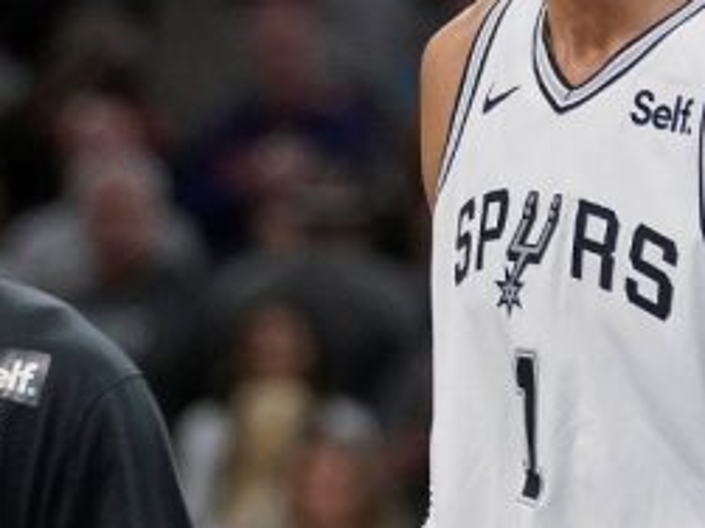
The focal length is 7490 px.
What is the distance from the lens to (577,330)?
9.47 meters

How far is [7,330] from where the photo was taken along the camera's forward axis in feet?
38.7

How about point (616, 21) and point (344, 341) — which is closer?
point (616, 21)

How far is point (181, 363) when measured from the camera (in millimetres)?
22391

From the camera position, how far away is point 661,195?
371 inches

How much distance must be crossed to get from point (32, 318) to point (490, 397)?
2282mm

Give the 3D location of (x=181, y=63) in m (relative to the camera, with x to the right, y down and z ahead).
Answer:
(-0.64, -0.75, 27.84)

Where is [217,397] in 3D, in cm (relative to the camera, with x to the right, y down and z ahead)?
(-40, 39, 2205)

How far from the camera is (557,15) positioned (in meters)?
10.0

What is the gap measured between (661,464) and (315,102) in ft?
52.3

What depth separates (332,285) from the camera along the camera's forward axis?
22.2m

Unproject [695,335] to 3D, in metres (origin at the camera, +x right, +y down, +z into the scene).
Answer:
(0.43, 0.09, 9.32)

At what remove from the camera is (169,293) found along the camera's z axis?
75.6 feet

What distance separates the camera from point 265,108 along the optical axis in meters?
25.5

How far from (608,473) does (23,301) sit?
272cm

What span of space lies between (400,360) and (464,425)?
1248cm

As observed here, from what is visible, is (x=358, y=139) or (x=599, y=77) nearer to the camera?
(x=599, y=77)

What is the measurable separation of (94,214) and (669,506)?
1399cm

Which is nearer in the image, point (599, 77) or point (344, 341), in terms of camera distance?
point (599, 77)

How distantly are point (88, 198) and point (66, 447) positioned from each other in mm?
11894

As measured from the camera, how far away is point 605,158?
9.59 m
